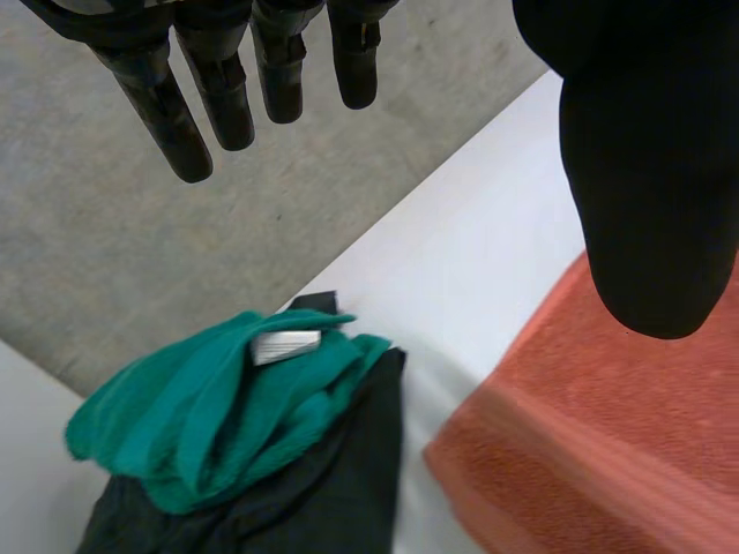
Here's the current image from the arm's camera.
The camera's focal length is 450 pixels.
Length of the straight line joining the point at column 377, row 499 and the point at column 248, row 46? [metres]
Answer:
Straight line: 0.547 metres.
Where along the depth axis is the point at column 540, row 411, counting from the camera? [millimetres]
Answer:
250 millimetres.
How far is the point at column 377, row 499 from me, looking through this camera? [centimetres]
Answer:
I'd say 27.1 centimetres.
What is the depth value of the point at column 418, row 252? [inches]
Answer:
19.8 inches from the camera.
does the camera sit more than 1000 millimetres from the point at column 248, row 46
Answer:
nope
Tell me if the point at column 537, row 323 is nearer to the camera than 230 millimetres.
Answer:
nope
